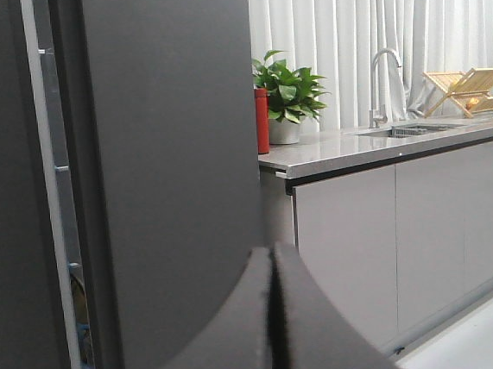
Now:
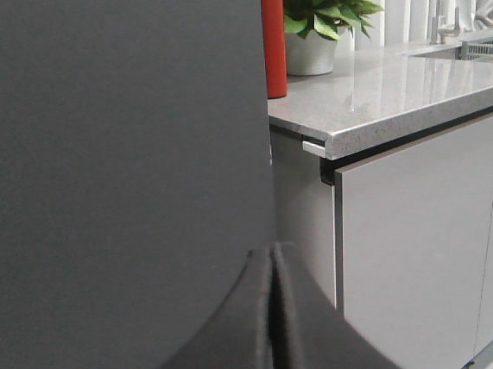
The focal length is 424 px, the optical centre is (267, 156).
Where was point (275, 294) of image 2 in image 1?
on the gripper
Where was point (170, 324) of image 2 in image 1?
out of view
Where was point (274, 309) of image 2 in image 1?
on the gripper
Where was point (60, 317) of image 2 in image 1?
out of view
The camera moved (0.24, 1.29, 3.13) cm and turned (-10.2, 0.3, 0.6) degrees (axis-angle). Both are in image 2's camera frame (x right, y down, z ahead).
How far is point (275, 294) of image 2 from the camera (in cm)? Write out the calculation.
Match in image 1: it moves with the camera, so can't triangulate
Estimated depth: about 8.9 cm
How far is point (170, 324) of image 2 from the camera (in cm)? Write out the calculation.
Match in image 1: out of view, so can't triangulate
Estimated depth: about 50.5 cm
